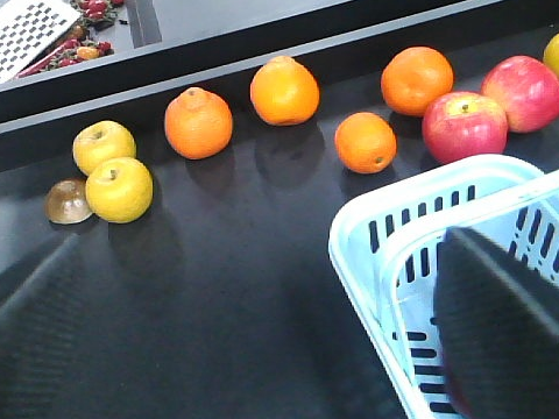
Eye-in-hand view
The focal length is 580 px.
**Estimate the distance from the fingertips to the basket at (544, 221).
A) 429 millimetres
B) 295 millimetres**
A)

